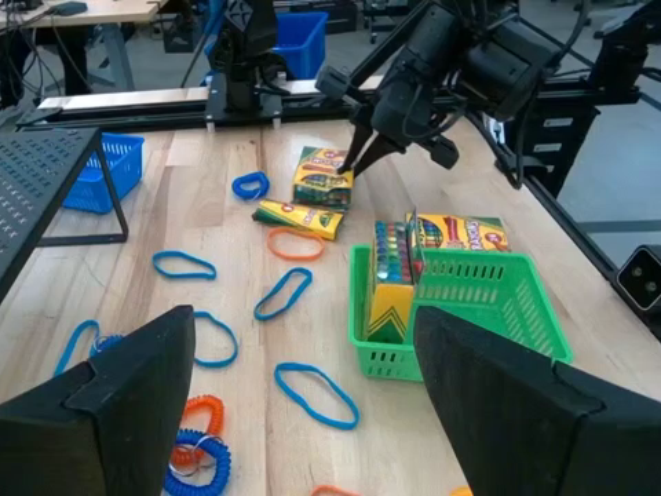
In the camera's view, shifting the gripper which way, left or right, would widen the sideways gap to the orange coil seen at <204, 401>? right
In the camera's view, shifting the gripper which way, left or right, would narrow the sideways gap to the orange coil seen at <204, 401>? left
